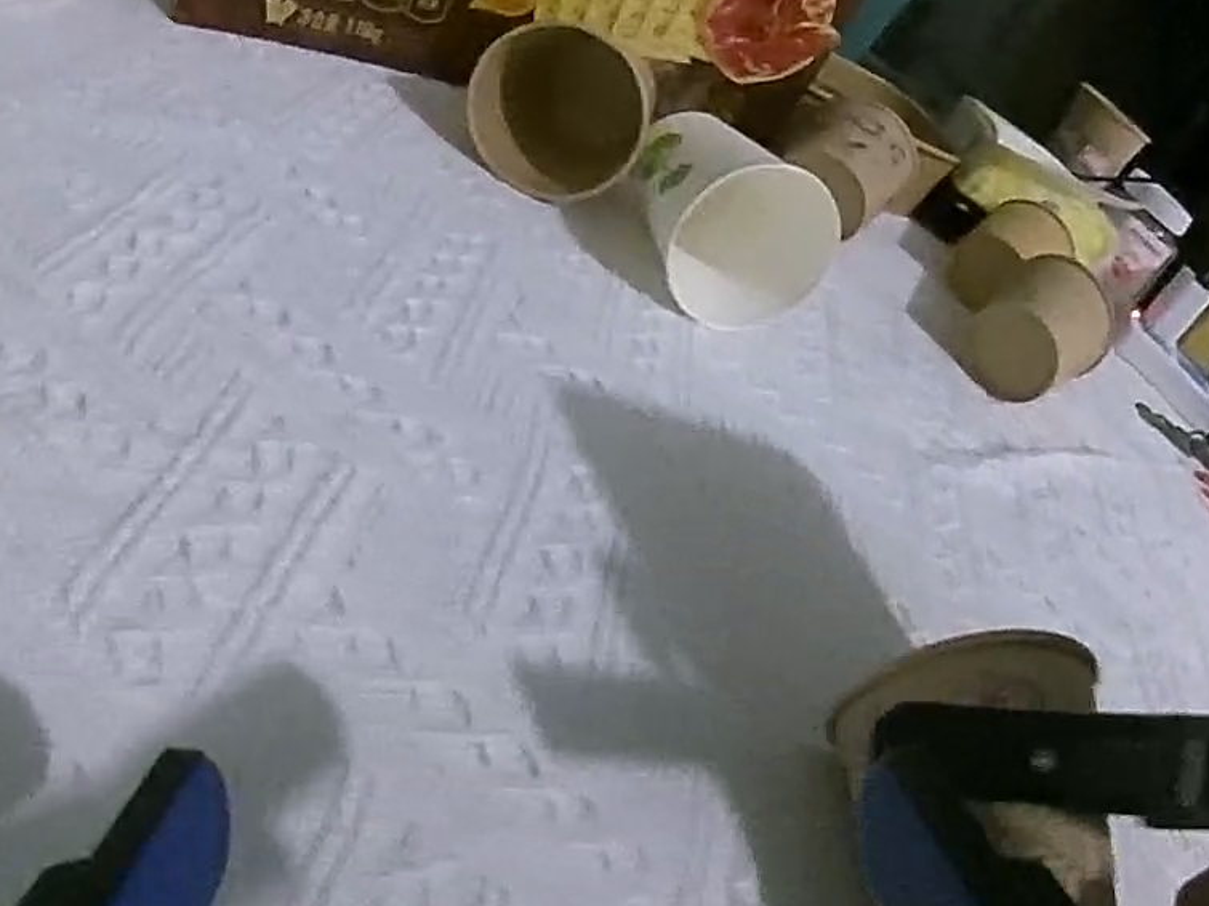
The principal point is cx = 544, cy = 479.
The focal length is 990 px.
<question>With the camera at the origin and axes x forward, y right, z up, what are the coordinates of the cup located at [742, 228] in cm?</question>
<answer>36.3, 7.8, 10.5</answer>
